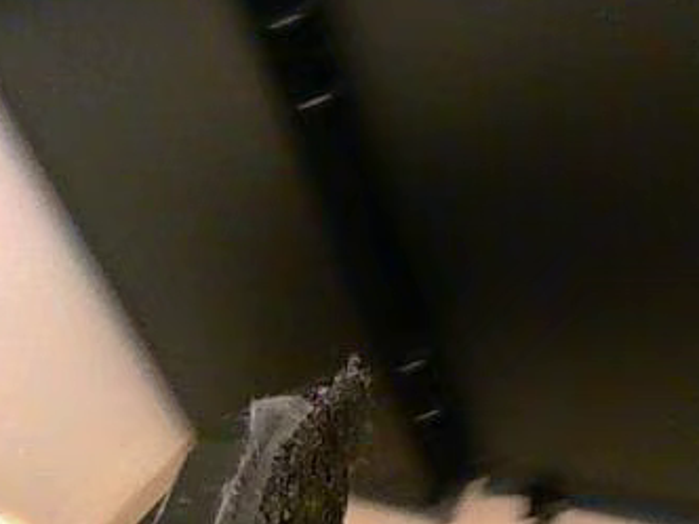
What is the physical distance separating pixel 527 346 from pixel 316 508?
32.30 inches

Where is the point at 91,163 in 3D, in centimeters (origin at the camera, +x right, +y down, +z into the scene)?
(-28.9, -11.0, 103.3)

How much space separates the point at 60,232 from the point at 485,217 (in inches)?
22.83

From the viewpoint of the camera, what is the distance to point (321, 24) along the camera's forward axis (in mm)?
845

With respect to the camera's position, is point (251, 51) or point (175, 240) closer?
point (251, 51)

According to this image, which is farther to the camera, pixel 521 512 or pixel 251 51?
pixel 521 512

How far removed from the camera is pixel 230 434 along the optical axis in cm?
8.5

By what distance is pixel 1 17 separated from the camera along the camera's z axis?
0.974 m

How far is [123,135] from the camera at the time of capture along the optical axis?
3.200ft

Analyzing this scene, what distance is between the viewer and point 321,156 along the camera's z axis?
87.0 centimetres

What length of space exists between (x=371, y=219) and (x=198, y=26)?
0.246 meters

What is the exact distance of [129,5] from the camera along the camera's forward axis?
0.880 m

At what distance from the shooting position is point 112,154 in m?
1.000

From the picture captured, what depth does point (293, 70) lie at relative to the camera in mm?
849

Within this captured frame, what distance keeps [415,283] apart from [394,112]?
183mm

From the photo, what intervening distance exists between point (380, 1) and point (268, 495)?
78.8 cm

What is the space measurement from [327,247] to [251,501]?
0.841 m

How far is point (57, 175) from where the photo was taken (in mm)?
1085

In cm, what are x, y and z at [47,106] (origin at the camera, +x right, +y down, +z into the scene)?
(-33.0, -17.0, 101.5)

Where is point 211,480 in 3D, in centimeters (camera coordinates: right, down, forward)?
(-1.2, 2.0, 7.8)

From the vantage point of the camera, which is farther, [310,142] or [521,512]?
[521,512]
